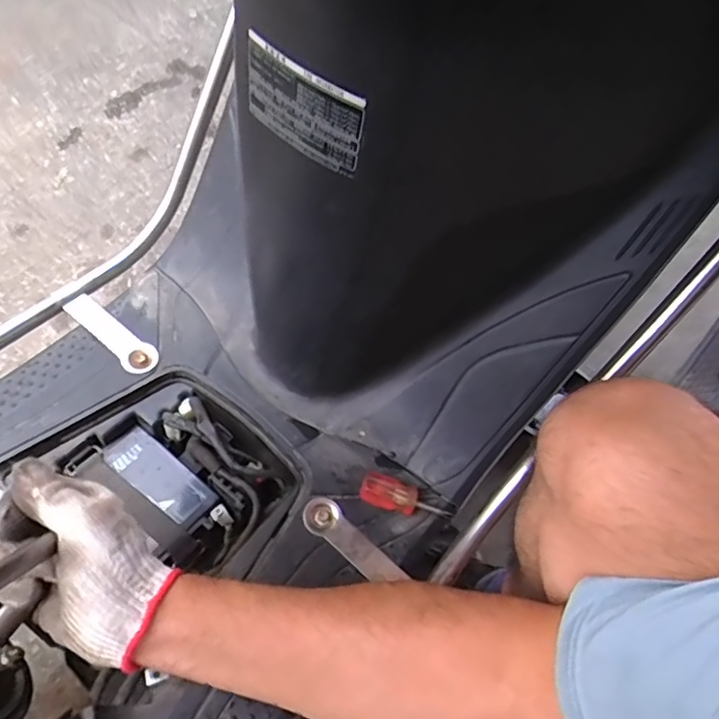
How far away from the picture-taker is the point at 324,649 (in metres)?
0.34

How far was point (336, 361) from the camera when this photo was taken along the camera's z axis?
20.02 inches

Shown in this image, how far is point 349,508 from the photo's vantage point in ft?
1.67

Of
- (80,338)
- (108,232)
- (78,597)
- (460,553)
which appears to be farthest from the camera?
(108,232)

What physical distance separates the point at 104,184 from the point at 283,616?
1029mm

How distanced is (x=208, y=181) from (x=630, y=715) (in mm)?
562

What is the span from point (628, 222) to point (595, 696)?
12.49 inches

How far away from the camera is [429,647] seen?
0.34 m

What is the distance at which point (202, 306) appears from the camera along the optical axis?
0.60m

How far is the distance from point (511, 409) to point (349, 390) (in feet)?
0.49

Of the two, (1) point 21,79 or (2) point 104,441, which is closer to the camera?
(2) point 104,441

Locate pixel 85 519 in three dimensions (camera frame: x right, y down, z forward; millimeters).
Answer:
(-163, 95, 335)

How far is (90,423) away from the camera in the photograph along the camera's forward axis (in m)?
0.53

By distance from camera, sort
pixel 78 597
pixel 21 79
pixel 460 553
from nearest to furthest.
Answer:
pixel 78 597 < pixel 460 553 < pixel 21 79

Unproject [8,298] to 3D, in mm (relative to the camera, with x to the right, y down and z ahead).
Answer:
(-607, -105, 976)

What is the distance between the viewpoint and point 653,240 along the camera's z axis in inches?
17.11

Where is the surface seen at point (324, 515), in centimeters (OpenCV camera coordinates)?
(-3.1, 13.9, 50.2)

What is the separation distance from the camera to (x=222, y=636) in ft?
1.11

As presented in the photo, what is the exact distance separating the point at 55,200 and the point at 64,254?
0.452 ft

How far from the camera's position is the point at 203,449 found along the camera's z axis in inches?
21.15

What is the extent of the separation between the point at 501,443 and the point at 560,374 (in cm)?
8.5

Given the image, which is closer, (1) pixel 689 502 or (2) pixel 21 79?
(1) pixel 689 502

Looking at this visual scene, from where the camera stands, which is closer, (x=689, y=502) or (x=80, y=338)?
(x=689, y=502)
